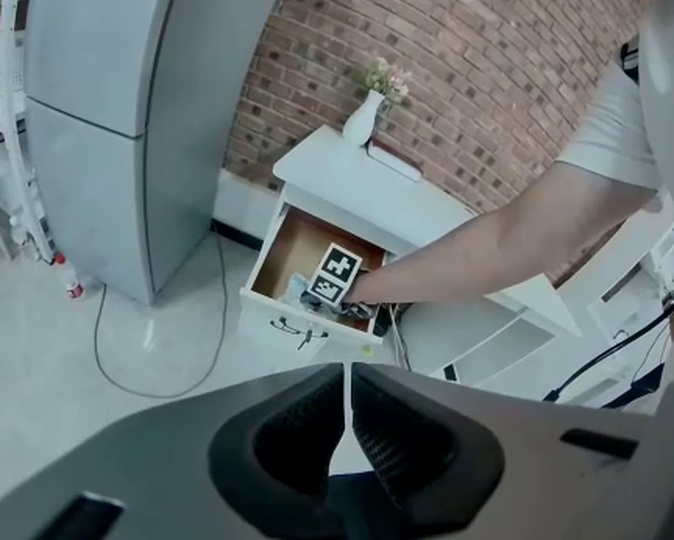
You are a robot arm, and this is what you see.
please estimate depth for the surface at (470, 144)
[A] 53.8 cm
[B] 31.0 cm
[C] 93.5 cm
[D] 162.4 cm
Answer: C
Which one is closer to the lens, the surface at (322, 163) or the surface at (373, 69), in this image?
[A] the surface at (373, 69)
[B] the surface at (322, 163)
Answer: B
What's the spatial distance between the surface at (290, 46) and the surface at (322, 163)?
[A] 38.6 cm
[B] 67.3 cm
Answer: B
Figure out whether the surface at (241, 344) or the surface at (220, 225) is nearer the camera.
[A] the surface at (241, 344)
[B] the surface at (220, 225)
Answer: A
how far away is the surface at (290, 46) from the camera in this shot
[A] 326.1 cm
[B] 73.9 cm
[C] 155.3 cm
Answer: B
Looking at this photo, what's the depth of the surface at (557, 320)?
[A] 17.8 cm
[B] 150.5 cm
[C] 73.9 cm
[D] 36.2 cm
Answer: C
